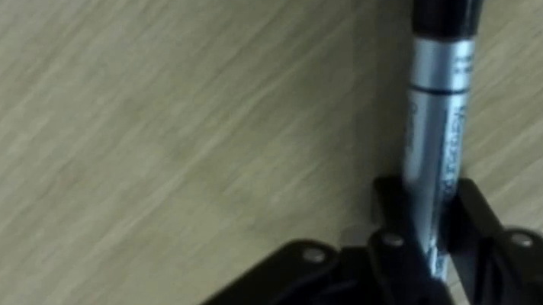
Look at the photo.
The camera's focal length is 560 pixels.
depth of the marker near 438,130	13.8 cm
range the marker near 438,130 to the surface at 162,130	7.6 cm
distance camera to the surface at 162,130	16.1 cm
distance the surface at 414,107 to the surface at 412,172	1.8 cm
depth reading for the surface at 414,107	13.9 cm
